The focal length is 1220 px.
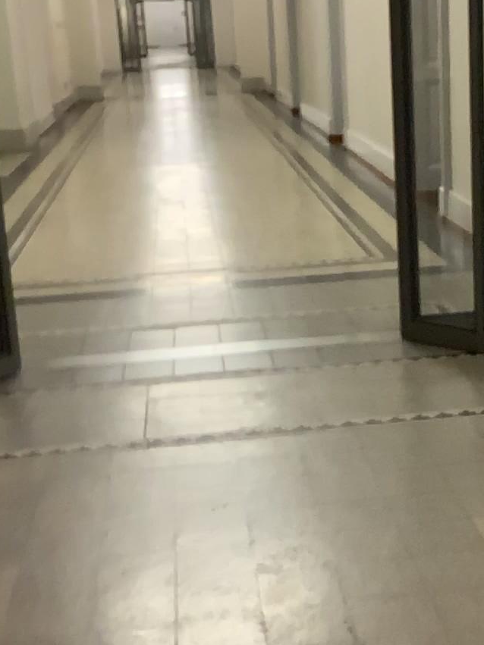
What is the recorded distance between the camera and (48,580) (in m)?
3.11

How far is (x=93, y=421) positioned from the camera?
168 inches

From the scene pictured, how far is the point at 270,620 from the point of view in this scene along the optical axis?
281 cm

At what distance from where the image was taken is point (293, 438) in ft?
13.0

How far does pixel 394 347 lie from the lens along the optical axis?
16.0 feet

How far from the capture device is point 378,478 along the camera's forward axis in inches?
141

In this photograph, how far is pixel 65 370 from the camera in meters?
4.85

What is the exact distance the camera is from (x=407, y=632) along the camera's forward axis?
2.70 metres
